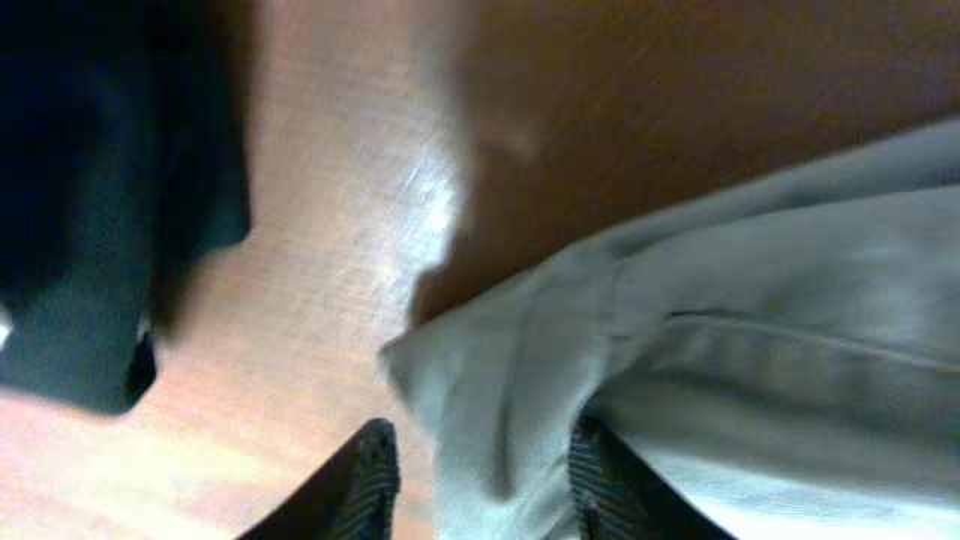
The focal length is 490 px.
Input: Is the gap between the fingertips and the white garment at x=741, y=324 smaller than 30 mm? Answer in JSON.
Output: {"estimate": false}
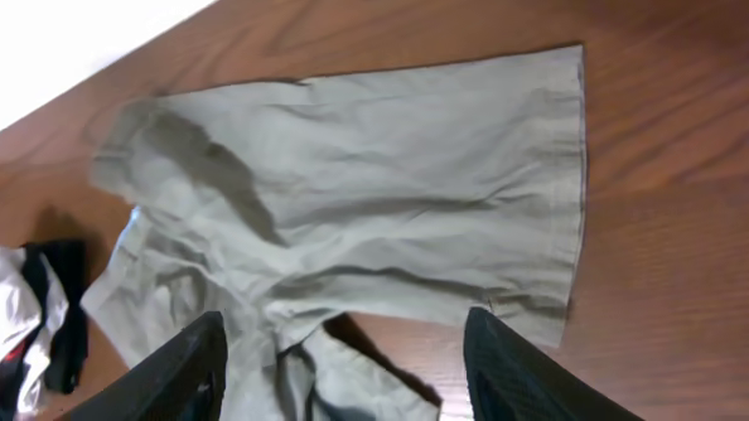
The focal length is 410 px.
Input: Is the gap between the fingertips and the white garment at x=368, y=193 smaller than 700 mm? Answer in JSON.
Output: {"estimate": true}
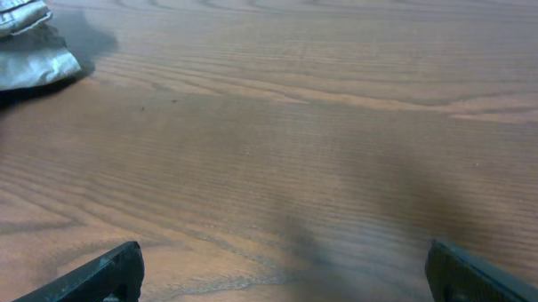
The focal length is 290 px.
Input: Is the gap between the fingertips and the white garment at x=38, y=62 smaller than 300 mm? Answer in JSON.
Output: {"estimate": false}
